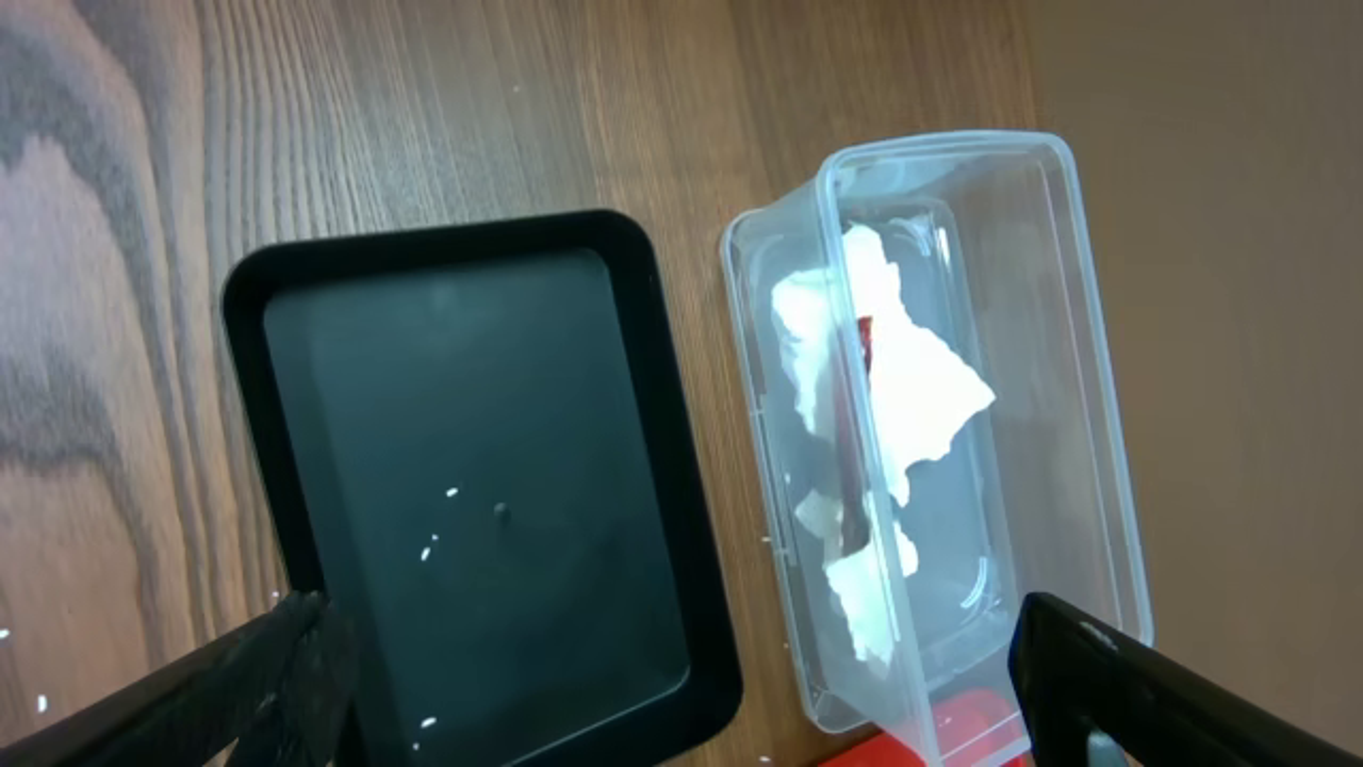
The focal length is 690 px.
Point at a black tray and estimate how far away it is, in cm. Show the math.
Location: (480, 491)
Opposite edges: (280, 544), (695, 456)
Size in pixels = √((695 - 280)² + (544 - 456)²) = 424 px
Physical size ≈ 19.9 cm
Distance from the camera = focal length · physical size / size in pixels = 690 · 19.9 / 424 = 32.4 cm
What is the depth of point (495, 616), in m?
0.34
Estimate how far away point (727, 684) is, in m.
0.37
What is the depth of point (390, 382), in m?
0.33
